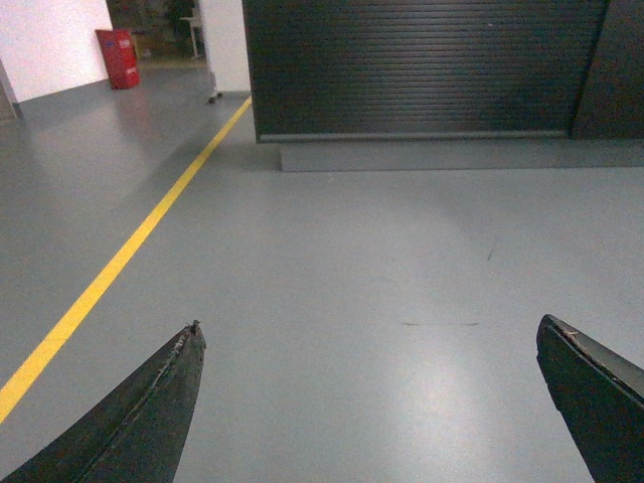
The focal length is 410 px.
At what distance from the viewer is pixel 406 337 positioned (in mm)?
954

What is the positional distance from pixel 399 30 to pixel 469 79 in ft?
1.07

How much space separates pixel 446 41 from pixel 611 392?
1640 mm

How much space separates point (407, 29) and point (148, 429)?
162.7 cm

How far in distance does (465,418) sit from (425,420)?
76 millimetres

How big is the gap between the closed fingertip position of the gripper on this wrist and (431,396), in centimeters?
78.0

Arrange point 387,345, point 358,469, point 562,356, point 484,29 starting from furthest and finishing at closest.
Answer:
point 484,29 > point 387,345 > point 358,469 > point 562,356

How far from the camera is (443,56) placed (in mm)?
1502

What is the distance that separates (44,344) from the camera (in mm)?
926

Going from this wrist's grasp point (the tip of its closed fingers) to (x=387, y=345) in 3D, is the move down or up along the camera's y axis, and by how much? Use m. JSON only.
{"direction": "down", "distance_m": 0.196}

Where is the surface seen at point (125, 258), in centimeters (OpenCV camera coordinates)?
(-64.4, 2.4, 125.9)

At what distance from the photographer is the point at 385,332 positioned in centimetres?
96.8

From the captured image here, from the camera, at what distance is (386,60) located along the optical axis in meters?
1.51

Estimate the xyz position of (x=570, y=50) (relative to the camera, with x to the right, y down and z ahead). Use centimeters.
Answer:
(87.8, -73.9, 148.5)

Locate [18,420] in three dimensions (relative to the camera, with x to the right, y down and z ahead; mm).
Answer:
(-585, 318, 752)

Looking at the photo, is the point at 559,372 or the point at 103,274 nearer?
the point at 559,372

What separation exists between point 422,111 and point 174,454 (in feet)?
5.50

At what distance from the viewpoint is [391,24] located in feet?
4.71

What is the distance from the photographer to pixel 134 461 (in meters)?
0.07

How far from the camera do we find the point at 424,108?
1.59m

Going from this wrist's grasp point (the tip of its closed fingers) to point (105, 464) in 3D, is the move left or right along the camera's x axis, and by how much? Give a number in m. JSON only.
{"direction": "left", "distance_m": 0.044}

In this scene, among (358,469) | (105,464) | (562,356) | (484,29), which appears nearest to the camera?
(105,464)

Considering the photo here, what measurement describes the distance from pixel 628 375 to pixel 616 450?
14 millimetres

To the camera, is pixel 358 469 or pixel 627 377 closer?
pixel 627 377

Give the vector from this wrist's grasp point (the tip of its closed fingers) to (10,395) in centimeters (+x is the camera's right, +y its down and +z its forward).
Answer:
(-65.2, 26.9, 70.5)

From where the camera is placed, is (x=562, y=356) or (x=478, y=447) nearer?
(x=562, y=356)

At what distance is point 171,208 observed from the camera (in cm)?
157.1
